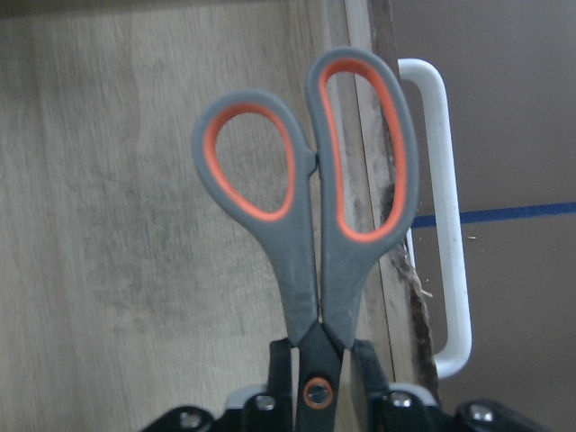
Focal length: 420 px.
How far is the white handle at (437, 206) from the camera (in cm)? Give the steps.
Actual span: about 16.4 cm
Endpoints: (420, 59), (457, 371)
Apparent span = sqrt((457 - 420)^2 + (371 - 59)^2) = 314 px
Distance from the camera = focal length * actual span / apparent span = 420 * 16.4 / 314 = 21.9 cm
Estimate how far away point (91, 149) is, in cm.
22.9
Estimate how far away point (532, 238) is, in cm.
35.9
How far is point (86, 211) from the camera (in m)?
0.230
